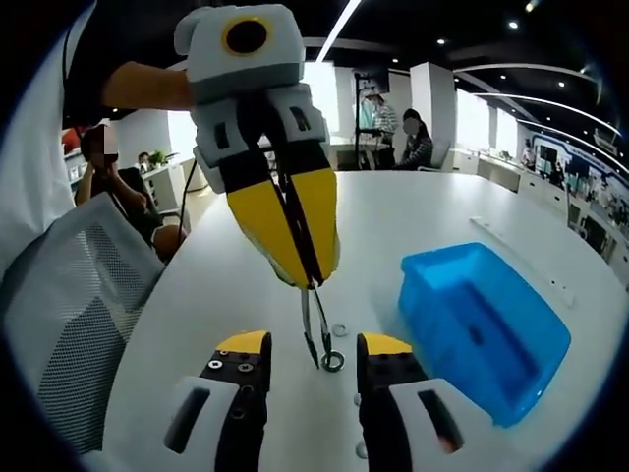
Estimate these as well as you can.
What's the length of the vector from pixel (289, 314) to the small silver washer located at (333, 360), in centimetres? About 6.4 centimetres
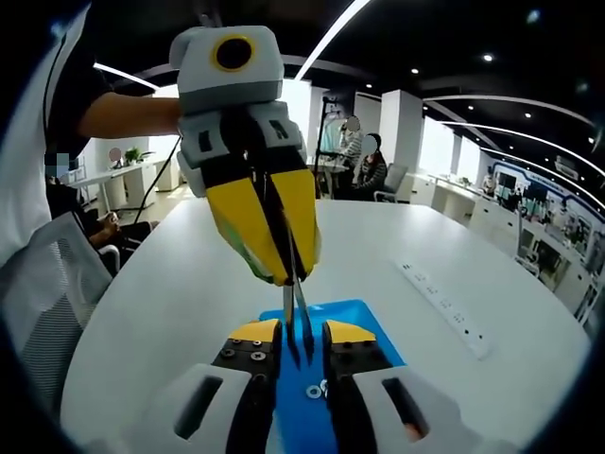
What's the length of the vector from pixel (397, 102) to pixel (210, 216), in centimetres? About 432.5 centimetres
